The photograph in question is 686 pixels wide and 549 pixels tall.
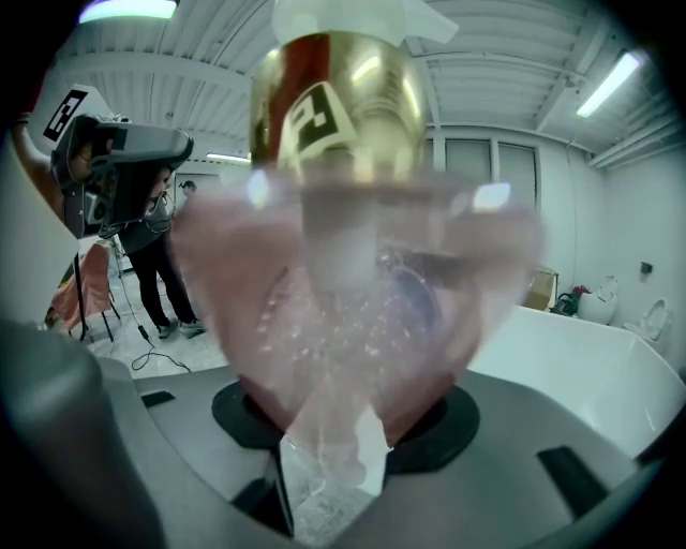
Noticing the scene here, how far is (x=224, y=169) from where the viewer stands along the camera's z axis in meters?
4.217

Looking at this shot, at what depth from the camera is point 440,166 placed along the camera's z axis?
8.112 ft

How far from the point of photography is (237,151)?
332.9 cm

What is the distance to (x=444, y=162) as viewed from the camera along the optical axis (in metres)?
2.404

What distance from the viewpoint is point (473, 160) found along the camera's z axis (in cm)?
217.8

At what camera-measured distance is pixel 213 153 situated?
2953mm

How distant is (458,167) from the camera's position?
2.378 m

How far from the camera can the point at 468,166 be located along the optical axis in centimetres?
226.1
